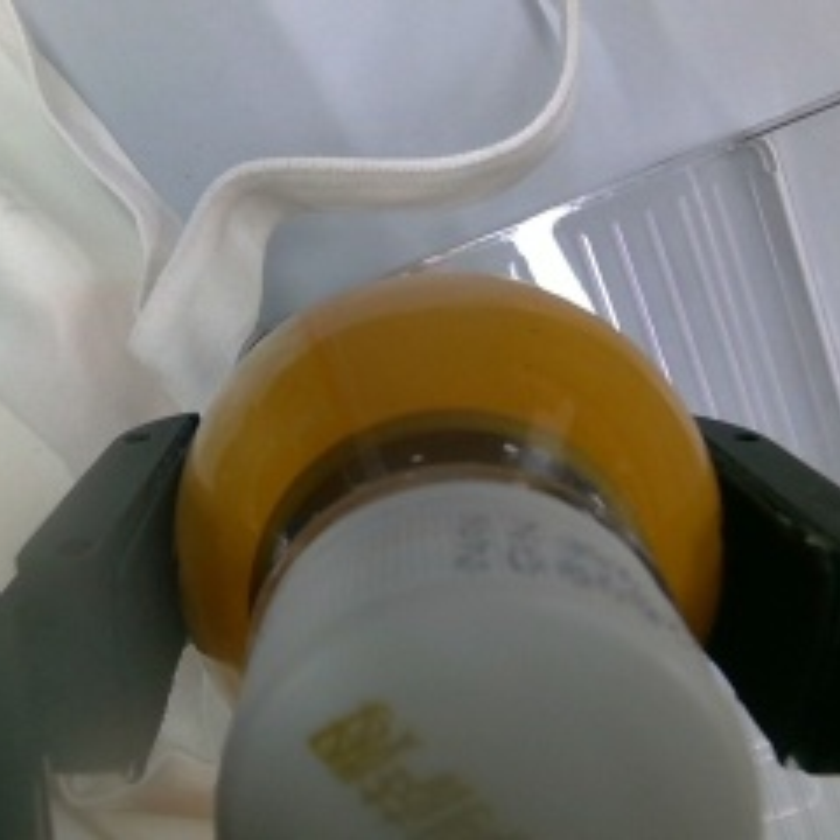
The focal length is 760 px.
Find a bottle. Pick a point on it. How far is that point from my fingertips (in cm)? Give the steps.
Where the fingertips would meet: at (423, 463), depth ≈ 11.2 cm
Bottle: at (460, 701), depth ≈ 5.1 cm
Ahead = object depth − fingertip depth = 5.1 − 11.2 = -6.1 cm
Right of the fingertips ≈ -0.2 cm
Down from the fingertips ≈ 1.2 cm
Straight-line distance = √(ahead² + right² + down²) = √((-6.1)² + (-0.2)² + 1.2²) = 6.2 cm
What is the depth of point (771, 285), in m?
0.230
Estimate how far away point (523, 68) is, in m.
0.222
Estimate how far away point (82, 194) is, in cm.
19.1
